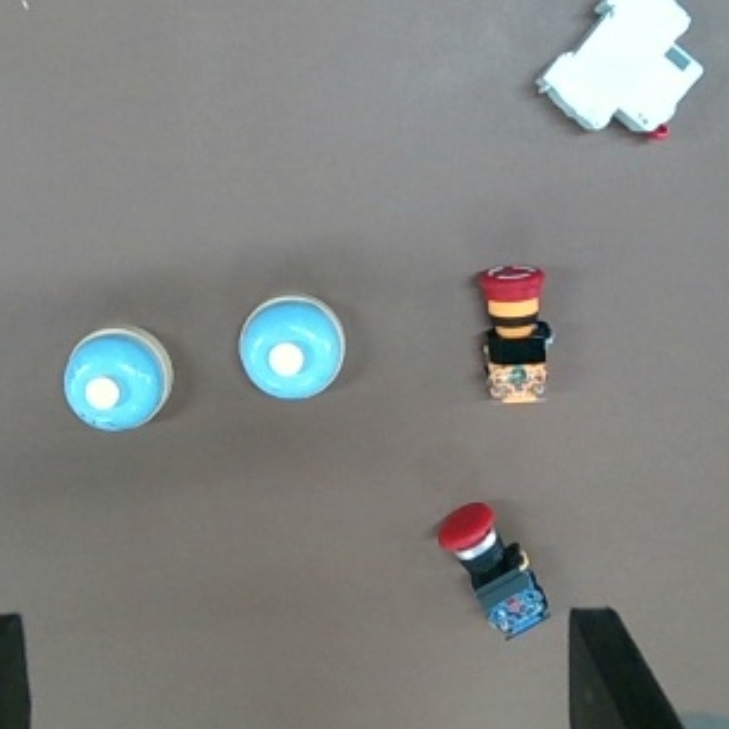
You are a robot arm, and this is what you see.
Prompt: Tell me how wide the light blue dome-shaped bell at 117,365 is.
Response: Just about 0.060 meters.

